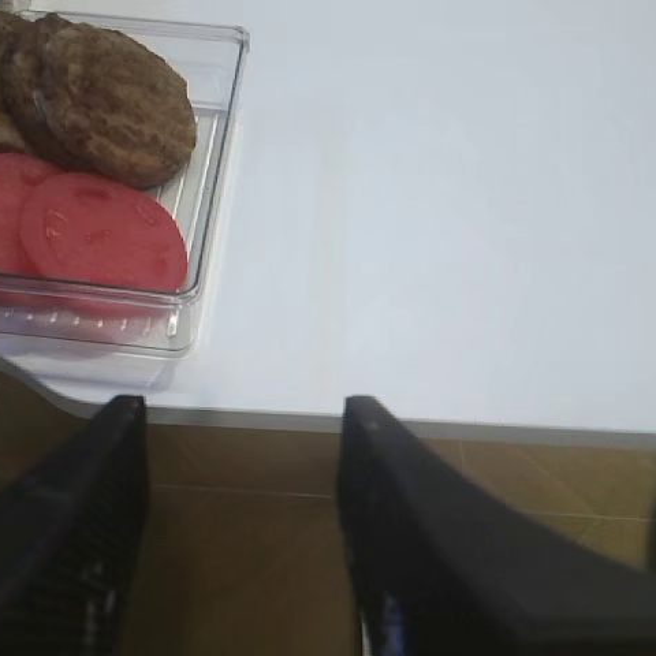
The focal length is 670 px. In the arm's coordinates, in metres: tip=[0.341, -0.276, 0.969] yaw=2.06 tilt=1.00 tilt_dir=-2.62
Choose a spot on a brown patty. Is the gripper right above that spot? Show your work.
Brown patty: pixel (114, 103)
Spot straight below the gripper: (260, 616)
Error right in the picture ≈ -0.071 m
Error up in the picture ≈ 0.236 m
Picture right, in the arm's axes = (cos(yaw), sin(yaw)) = (cos(2.06), sin(2.06)) = (-0.470, 0.883)
Picture up, in the arm's axes = (-sin(yaw), cos(yaw)) = (-0.883, -0.470)
Move = error right × picture right + error up × picture up = -0.071 × (-0.470, 0.883) + 0.236 × (-0.883, -0.470) = (-0.175, -0.174) m
Goal = tip + move = (0.341, -0.276) + (-0.175, -0.174) = (0.166, -0.450) m
Length of the move = √((-0.175)² + (-0.174)²) = 0.247 m
Lined up (within 0.02 m)? 0.247 ≥ 0.02, so no
